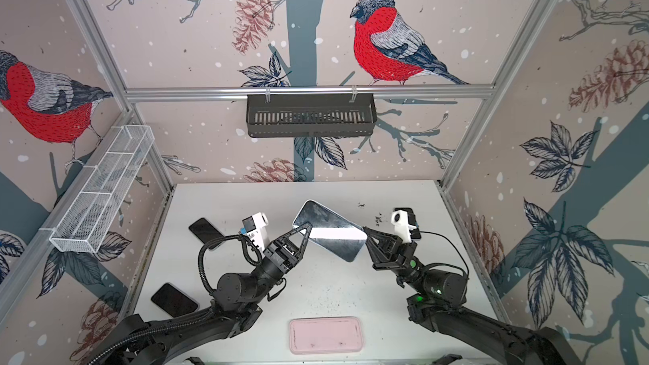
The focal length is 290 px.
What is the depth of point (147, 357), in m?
0.419
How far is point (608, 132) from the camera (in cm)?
60.7
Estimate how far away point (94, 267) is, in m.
0.838
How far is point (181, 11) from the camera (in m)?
0.816
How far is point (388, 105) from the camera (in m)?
1.033
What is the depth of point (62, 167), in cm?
73.9
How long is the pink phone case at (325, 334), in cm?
20.5
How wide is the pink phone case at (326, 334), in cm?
9.3
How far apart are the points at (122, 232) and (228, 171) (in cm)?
46.9
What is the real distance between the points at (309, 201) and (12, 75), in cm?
67.6
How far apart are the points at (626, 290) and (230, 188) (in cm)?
119.4
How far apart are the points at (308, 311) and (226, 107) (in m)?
0.750
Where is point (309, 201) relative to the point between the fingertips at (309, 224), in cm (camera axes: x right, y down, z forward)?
0.0, -4.8, -0.1
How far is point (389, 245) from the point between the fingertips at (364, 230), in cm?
6.4
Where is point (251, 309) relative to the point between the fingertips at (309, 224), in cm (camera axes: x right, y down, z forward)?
-12.2, 17.8, 0.0
